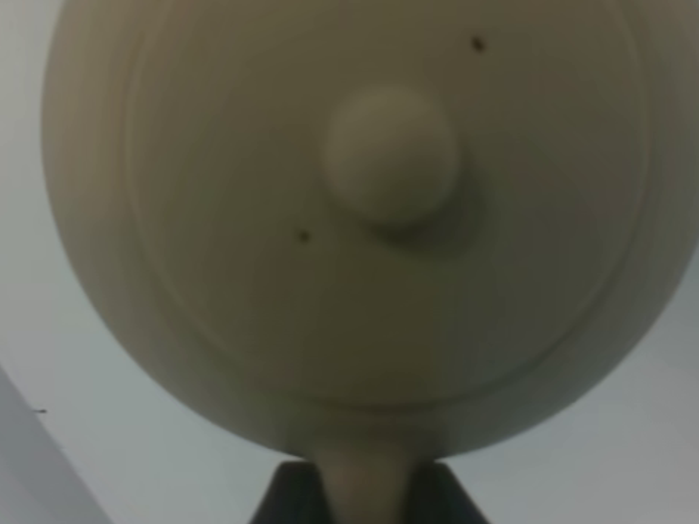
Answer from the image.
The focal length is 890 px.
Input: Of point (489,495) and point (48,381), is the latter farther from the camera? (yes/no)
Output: yes
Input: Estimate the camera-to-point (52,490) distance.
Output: 37.4 centimeters
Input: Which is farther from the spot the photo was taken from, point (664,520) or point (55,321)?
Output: point (55,321)
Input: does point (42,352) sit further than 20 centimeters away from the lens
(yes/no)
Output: yes
